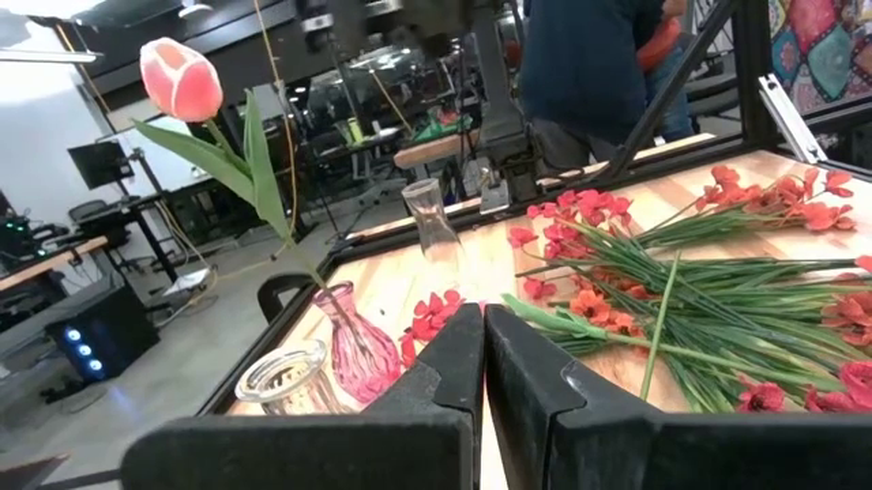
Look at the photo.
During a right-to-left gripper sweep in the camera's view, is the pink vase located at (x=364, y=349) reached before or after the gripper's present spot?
After.
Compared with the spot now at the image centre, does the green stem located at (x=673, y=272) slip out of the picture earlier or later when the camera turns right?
Later.
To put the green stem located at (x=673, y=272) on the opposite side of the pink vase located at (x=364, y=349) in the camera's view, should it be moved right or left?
Left.
